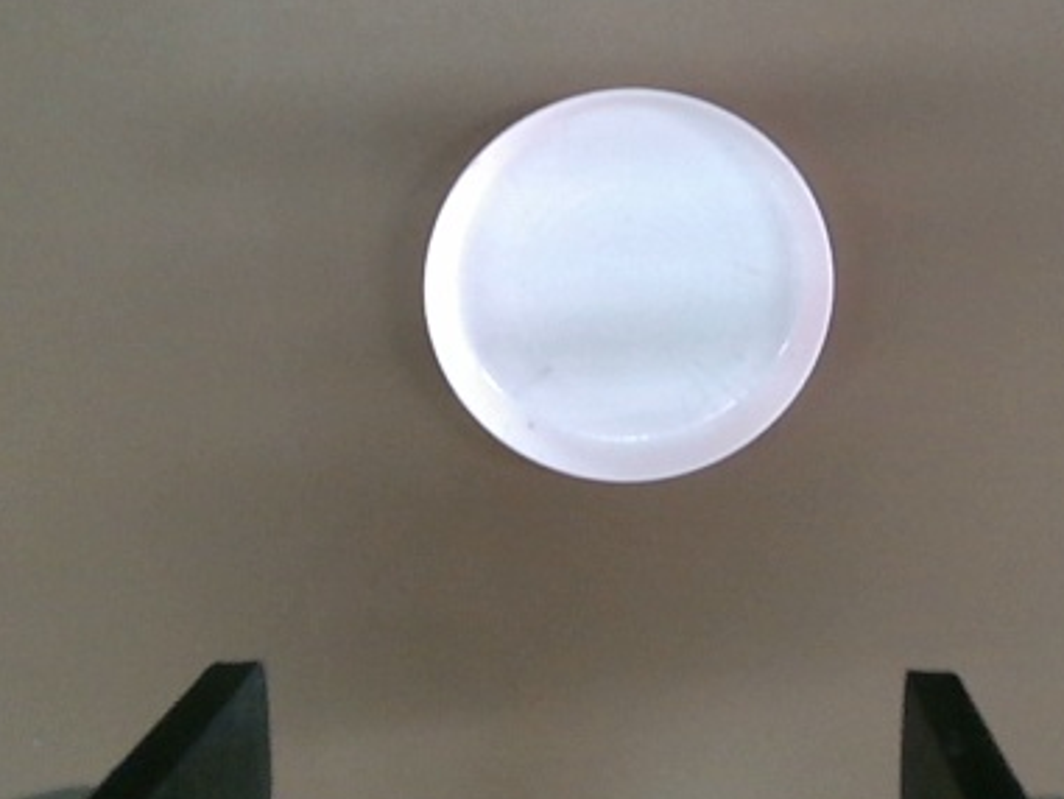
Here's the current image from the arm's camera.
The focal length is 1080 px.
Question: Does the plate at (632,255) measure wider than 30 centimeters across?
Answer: no

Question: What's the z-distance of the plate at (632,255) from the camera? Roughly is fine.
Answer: It's about 50 centimeters away.

